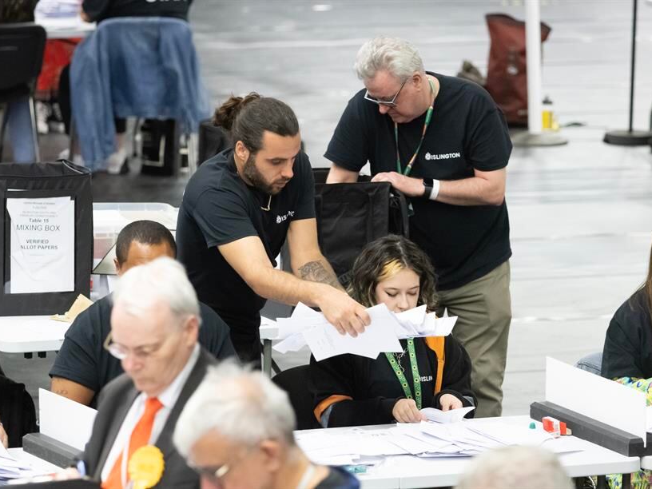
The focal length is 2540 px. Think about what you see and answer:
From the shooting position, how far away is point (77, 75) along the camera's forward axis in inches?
705

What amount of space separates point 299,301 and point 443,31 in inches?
988

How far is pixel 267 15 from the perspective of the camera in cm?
3497

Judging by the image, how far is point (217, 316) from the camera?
7236 mm

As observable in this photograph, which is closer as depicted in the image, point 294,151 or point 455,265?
point 294,151

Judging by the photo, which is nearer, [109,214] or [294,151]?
[294,151]

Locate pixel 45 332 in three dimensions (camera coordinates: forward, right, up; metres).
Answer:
(8.97, -0.99, -0.31)

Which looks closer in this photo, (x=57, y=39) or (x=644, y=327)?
(x=644, y=327)

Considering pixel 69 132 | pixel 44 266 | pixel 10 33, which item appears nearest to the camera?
pixel 44 266

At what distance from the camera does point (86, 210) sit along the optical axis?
947 cm

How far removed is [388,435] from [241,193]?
90cm

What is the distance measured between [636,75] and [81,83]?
1163 centimetres

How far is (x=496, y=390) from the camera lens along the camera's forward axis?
9.63 metres

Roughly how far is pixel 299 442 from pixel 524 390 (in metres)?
4.52

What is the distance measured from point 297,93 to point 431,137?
16.3 m

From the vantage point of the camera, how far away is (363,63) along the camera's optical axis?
29.6 feet

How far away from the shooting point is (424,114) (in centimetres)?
916

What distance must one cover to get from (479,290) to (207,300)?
1.58 metres

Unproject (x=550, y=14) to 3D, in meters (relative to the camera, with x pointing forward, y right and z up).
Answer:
(35.89, 3.18, 3.25)

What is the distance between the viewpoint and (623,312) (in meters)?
8.35

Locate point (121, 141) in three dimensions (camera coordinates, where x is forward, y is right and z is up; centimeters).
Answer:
(1979, -160, 81)

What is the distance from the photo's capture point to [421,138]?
9.24 metres

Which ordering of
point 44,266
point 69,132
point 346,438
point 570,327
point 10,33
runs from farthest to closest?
point 69,132
point 10,33
point 570,327
point 44,266
point 346,438
